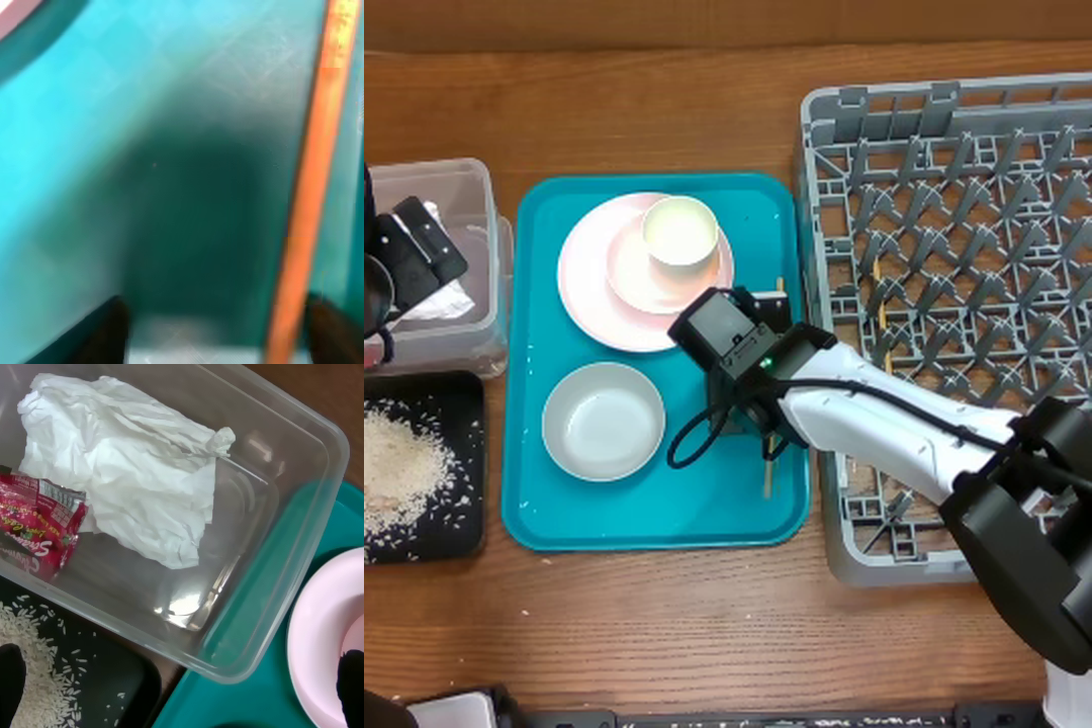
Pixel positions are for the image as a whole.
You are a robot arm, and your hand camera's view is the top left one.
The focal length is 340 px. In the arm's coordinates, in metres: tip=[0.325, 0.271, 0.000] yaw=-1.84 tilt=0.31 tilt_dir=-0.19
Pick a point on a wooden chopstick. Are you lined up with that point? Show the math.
Wooden chopstick: at (311, 201)
Going straight down, the gripper lands at: (216, 307)
Gap right in the picture ≈ 0.025 m
Gap up in the picture ≈ 0.032 m
Picture right, in the arm's axes = (cos(yaw), sin(yaw)) = (cos(-1.84), sin(-1.84)) = (-0.266, -0.964)
Picture up, in the arm's axes = (-sin(yaw), cos(yaw)) = (0.964, -0.266)
Move = gap right × picture right + gap up × picture up = 0.025 × (-0.266, -0.964) + 0.032 × (0.964, -0.266) = (0.024, -0.033) m
Target = tip + move = (0.325, 0.271) + (0.024, -0.033) = (0.349, 0.238) m
Distance to move = √(0.024² + (-0.033)²) = 0.041 m
Lined up (within 0.02 m)? 0.041 ≥ 0.02, so no
